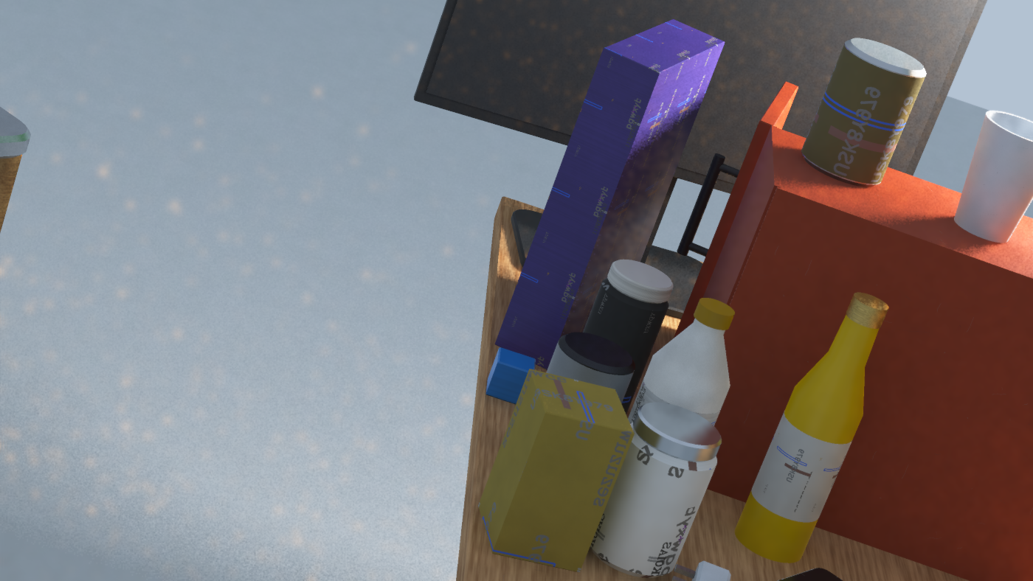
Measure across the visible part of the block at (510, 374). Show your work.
Physical size: about 4.3 cm
Edges: (502, 400), (518, 353)
Size in pixels = sqrt((518 - 502)^2 + (400 - 353)^2) = 50 px
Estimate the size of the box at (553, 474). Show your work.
Physical size: about 14.5 cm
Edges: (522, 559), (588, 383)
Size in pixels = sqrt((588 - 522)^2 + (559 - 383)^2) = 188 px
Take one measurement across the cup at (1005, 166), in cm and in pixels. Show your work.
Physical size: about 11.3 cm
Edges: (984, 238), (1020, 117)
Size in pixels = sqrt((1020 - 984)^2 + (238 - 117)^2) = 126 px
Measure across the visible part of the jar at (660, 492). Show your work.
Physical size: about 6.8 cm
Edges: (617, 478), (699, 505)
Size in pixels = sqrt((699 - 617)^2 + (505 - 478)^2) = 86 px
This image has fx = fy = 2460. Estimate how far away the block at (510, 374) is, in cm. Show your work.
Distance = focal length * physical size / size in pixels = 2460 * 4.3 / 50 = 211.6 cm
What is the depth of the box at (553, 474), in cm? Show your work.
Distance = focal length * physical size / size in pixels = 2460 * 14.5 / 188 = 189.7 cm
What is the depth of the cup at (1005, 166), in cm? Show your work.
Distance = focal length * physical size / size in pixels = 2460 * 11.3 / 126 = 220.6 cm
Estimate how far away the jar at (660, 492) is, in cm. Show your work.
Distance = focal length * physical size / size in pixels = 2460 * 6.8 / 86 = 194.5 cm
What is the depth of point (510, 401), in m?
2.142
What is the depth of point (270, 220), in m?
4.209
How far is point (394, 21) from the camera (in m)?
5.568
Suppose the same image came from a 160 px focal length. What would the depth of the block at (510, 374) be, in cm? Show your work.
Distance = focal length * physical size / size in pixels = 160 * 4.3 / 50 = 13.8 cm
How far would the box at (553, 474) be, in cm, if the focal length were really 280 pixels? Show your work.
Distance = focal length * physical size / size in pixels = 280 * 14.5 / 188 = 21.6 cm
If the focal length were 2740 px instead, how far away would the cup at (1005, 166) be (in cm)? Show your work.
Distance = focal length * physical size / size in pixels = 2740 * 11.3 / 126 = 245.7 cm
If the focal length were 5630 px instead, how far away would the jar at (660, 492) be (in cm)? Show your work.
Distance = focal length * physical size / size in pixels = 5630 * 6.8 / 86 = 445.2 cm
